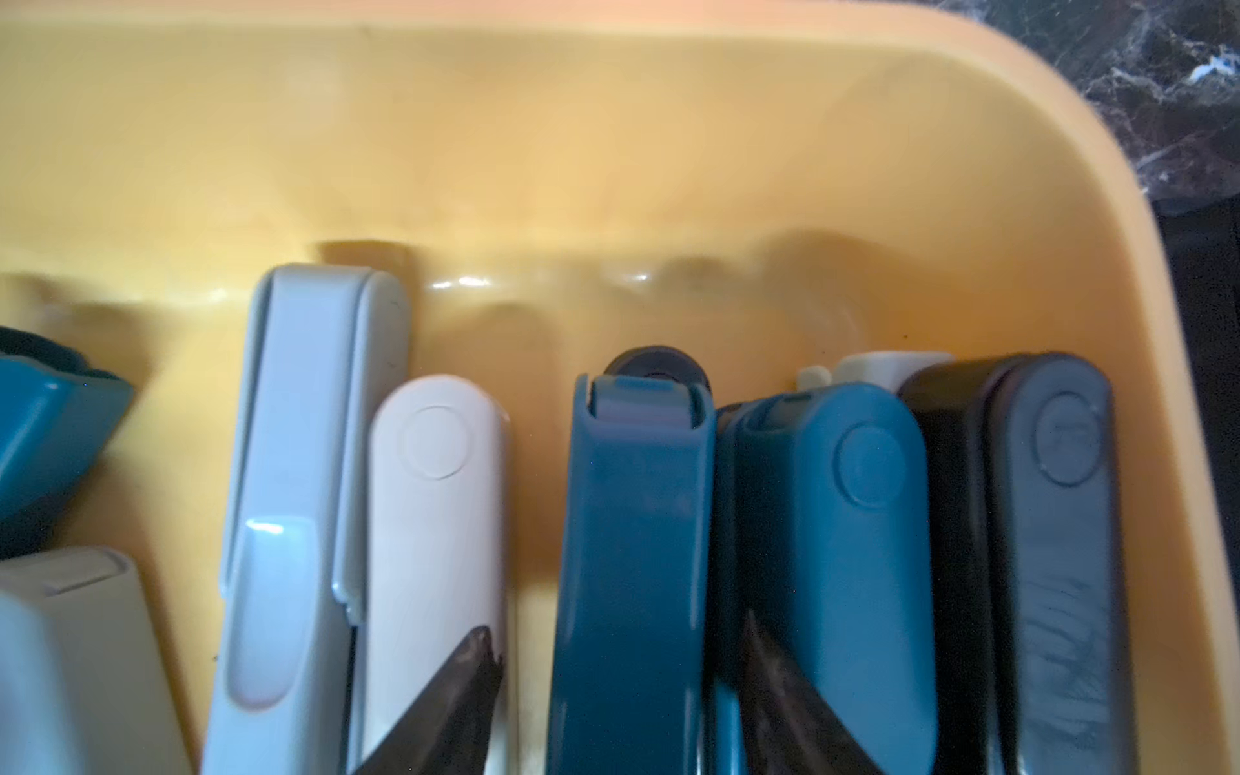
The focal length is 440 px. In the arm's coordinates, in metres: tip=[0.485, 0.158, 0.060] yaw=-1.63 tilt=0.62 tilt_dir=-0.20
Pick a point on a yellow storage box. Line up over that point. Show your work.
Yellow storage box: at (603, 133)
Spot straight below the gripper: (616, 646)
Gap right in the picture ≈ -0.006 m
Gap up in the picture ≈ 0.100 m
Picture right, in the arm's axes = (cos(yaw), sin(yaw)) = (cos(-1.63), sin(-1.63)) = (-0.059, -0.998)
Picture up, in the arm's axes = (-sin(yaw), cos(yaw)) = (0.998, -0.059)
Move = gap right · picture right + gap up · picture up = -0.006 · (-0.059, -0.998) + 0.100 · (0.998, -0.059) = (0.100, 0.000) m
Goal = tip + move = (0.485, 0.158) + (0.100, 0.000) = (0.585, 0.158) m
Distance to move = √(0.100² + 0.000²) = 0.100 m
Lined up before the move (within 0.02 m)? 0.100 ≥ 0.02, so no
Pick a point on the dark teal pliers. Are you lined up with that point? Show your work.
Dark teal pliers: at (630, 535)
Spot straight below the gripper: (616, 646)
Gap right in the picture ≈ 0.001 m
Gap up in the picture ≈ 0.025 m
Picture right, in the arm's axes = (cos(yaw), sin(yaw)) = (cos(-1.63), sin(-1.63)) = (-0.059, -0.998)
Picture up, in the arm's axes = (-sin(yaw), cos(yaw)) = (0.998, -0.059)
Move = gap right · picture right + gap up · picture up = 0.001 · (-0.059, -0.998) + 0.025 · (0.998, -0.059) = (0.025, -0.002) m
Goal = tip + move = (0.485, 0.158) + (0.025, -0.002) = (0.510, 0.156) m
Distance to move = √(0.025² + (-0.002)²) = 0.025 m
Lined up (within 0.02 m)? 0.025 ≥ 0.02, so no
